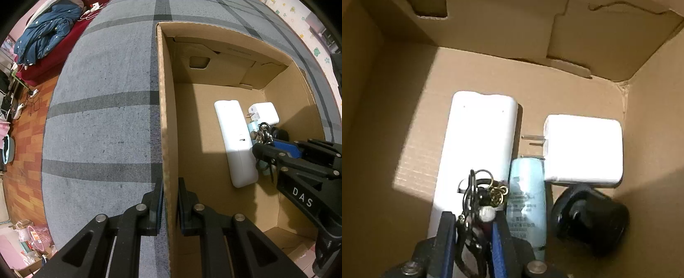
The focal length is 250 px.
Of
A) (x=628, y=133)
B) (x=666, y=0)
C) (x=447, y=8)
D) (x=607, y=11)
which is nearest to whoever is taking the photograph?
(x=666, y=0)

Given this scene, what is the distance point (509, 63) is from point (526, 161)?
0.08 metres

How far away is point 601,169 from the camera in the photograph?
0.15m

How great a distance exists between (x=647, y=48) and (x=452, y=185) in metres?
0.16

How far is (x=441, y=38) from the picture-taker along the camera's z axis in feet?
0.61

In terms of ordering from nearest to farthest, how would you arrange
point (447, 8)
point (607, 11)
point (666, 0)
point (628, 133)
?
point (666, 0) < point (607, 11) < point (447, 8) < point (628, 133)

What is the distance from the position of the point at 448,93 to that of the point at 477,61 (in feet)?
0.11

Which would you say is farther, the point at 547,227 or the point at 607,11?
the point at 547,227

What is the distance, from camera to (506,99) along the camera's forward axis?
173 millimetres

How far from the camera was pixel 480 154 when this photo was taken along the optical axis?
0.16 metres

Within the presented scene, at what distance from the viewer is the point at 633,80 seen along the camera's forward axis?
0.589ft

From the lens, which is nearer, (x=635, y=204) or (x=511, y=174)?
(x=635, y=204)

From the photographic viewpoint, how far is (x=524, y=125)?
0.18 meters

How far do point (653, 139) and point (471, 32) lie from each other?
14.2 cm

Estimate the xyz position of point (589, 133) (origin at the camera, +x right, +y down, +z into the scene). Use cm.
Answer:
(4.9, -0.4, 15.8)

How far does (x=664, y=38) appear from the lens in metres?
0.13

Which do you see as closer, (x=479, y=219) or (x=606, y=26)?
(x=479, y=219)

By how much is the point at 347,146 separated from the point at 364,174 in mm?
28

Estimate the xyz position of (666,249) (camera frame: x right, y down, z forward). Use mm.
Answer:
(73, 48, 93)

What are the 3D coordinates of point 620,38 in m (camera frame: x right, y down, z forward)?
(0.070, -0.064, 0.143)

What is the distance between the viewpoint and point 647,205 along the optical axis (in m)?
0.12

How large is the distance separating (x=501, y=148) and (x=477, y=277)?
0.264 feet

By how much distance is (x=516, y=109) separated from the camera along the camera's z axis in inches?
6.90
